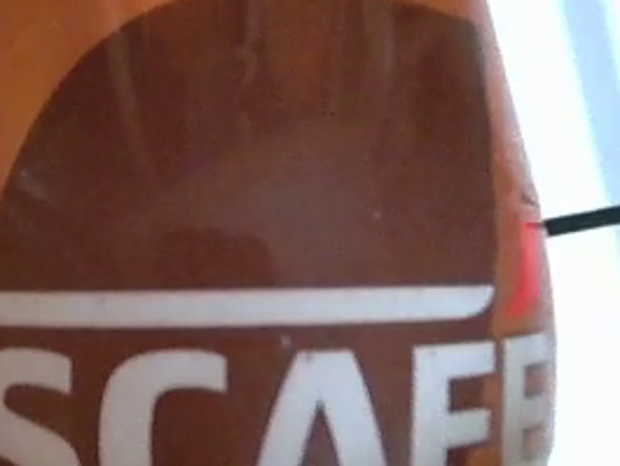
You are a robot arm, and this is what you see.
Could you estimate how far the surface at (532, 3) is from the camera?
Options: 16 inches | 61 inches | 32 inches | 9 inches
9 inches
What depth does the camera see the surface at (532, 277) at?
Options: 5 inches | 2 inches | 3 inches | 8 inches
3 inches
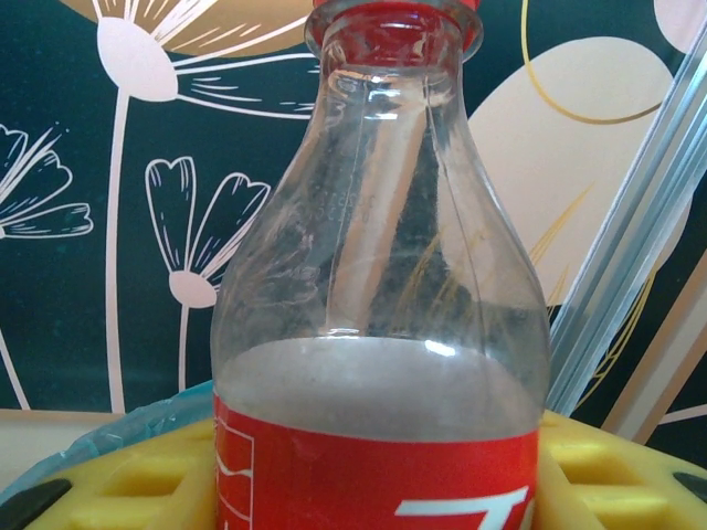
Could you estimate how far the surface at (91, 382) is from the camera?
Options: 7 inches | 15 inches
15 inches
What depth does the camera see the surface at (658, 204) at?
Options: 24 inches | 36 inches | 10 inches | 16 inches
16 inches
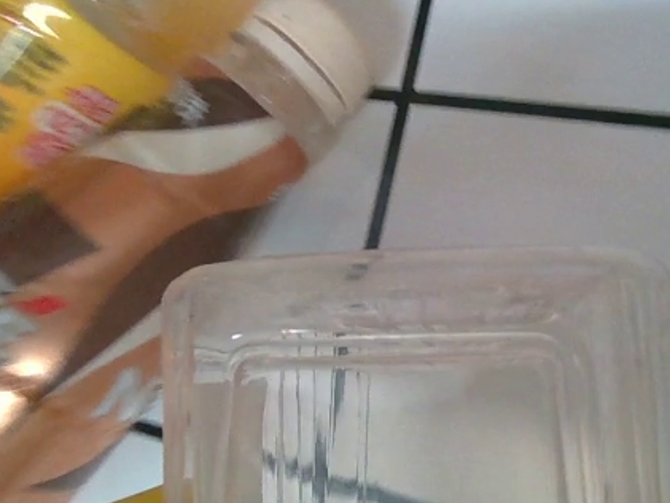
Could you estimate how far the surface at (207, 242) is from the camera?
Options: 3 inches | 6 inches
6 inches
What depth does the camera see the surface at (315, 164) at?
Options: 29 inches | 59 inches | 14 inches | 7 inches
7 inches
